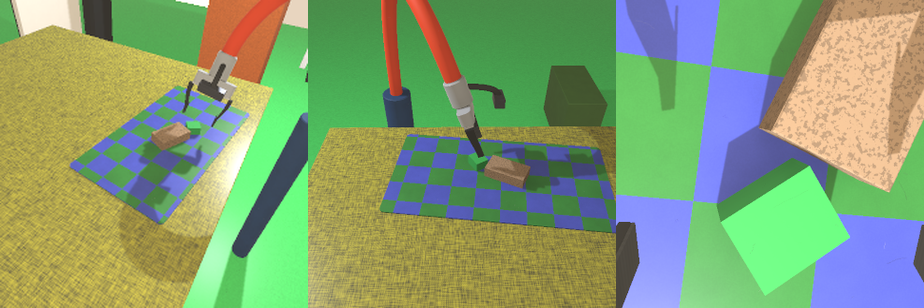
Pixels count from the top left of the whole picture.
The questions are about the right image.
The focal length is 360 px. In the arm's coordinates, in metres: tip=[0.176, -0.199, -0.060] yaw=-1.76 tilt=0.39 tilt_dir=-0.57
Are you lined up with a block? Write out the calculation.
Block: pixel (782, 224)
Going straight down, the gripper lands at: (761, 217)
Offset right in the picture ≈ 0.008 m
Offset up in the picture ≈ -0.003 m
Picture right, in the arm's axes = (cos(yaw), sin(yaw)) = (cos(-1.76), sin(-1.76)) = (-0.188, -0.982)
Picture up, in the arm's axes = (-sin(yaw), cos(yaw)) = (0.982, -0.188)
Move = offset right × picture right + offset up × picture up = 0.008 × (-0.188, -0.982) + (-0.003) × (0.982, -0.188) = (-0.004, -0.007) m
Goal = tip + move = (0.176, -0.199) + (-0.004, -0.007) = (0.172, -0.206) m
Length of the move = √((-0.004)² + (-0.007)²) = 0.008 m
Lined up (within 0.02 m)? 0.008 < 0.02, so yes
